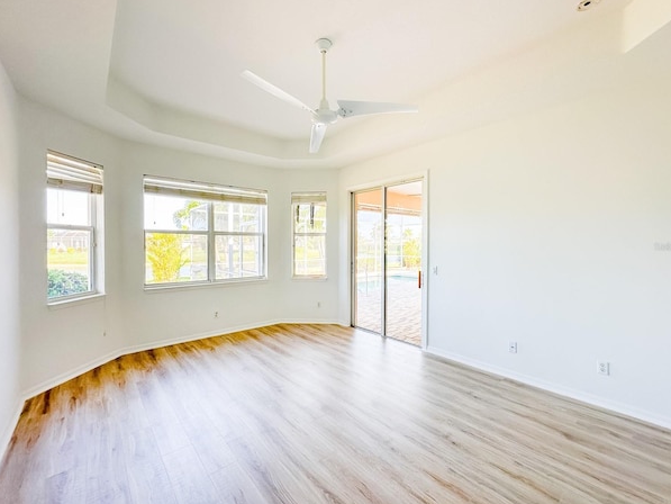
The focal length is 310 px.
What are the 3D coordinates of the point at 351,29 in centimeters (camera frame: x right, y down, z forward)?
(12, -163, 227)

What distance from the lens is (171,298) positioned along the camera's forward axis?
4287 mm

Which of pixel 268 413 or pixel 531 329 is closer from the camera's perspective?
pixel 268 413

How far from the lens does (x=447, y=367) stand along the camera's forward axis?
3512 millimetres

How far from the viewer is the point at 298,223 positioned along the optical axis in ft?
17.6

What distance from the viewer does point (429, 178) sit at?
155 inches

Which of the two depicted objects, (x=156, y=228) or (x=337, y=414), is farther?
(x=156, y=228)

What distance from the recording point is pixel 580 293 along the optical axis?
2.78 metres

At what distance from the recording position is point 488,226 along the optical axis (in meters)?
3.41

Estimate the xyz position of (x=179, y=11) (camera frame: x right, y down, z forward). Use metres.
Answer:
(-1.05, -1.62, 2.09)

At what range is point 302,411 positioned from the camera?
102 inches

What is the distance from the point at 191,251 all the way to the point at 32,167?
195cm

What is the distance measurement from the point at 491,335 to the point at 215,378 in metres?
2.93

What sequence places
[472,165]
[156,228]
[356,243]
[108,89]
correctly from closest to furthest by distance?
[108,89] → [472,165] → [156,228] → [356,243]

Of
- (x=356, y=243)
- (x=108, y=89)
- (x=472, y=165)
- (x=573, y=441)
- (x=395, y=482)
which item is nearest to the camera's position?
(x=395, y=482)

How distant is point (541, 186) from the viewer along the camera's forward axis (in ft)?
9.83

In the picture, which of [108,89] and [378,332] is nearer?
[108,89]

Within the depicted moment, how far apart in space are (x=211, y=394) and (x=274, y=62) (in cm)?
300

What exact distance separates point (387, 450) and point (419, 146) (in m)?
3.39

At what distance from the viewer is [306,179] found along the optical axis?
525 cm

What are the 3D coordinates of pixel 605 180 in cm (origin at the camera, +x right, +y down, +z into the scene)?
(226, -60, 261)

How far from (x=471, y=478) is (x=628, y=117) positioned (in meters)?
2.92

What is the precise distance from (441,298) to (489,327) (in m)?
0.63
